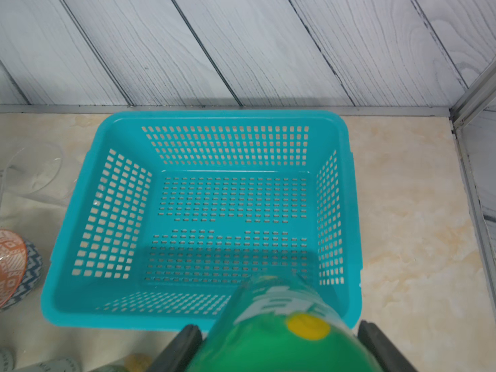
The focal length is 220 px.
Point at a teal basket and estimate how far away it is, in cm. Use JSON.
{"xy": [214, 197], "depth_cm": 38.8}
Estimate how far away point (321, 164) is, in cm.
36.2
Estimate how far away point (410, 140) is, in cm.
41.4
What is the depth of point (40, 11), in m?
0.33
